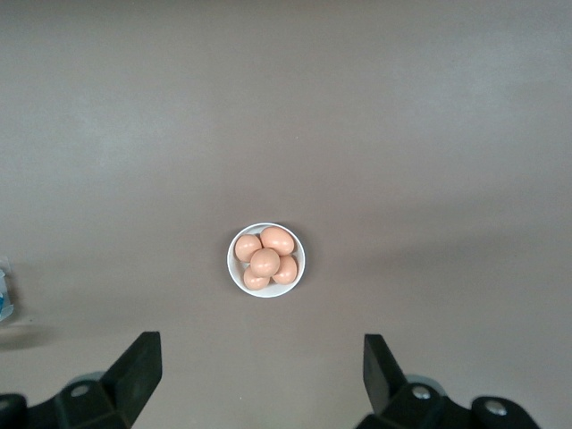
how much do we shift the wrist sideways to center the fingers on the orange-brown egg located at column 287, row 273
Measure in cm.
1.2 cm to the right
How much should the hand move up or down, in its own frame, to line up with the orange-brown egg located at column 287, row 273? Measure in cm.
6.6 cm down
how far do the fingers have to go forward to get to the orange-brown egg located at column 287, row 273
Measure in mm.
348 mm
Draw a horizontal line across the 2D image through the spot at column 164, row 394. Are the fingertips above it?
yes
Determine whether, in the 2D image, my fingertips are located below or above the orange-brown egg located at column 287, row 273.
below
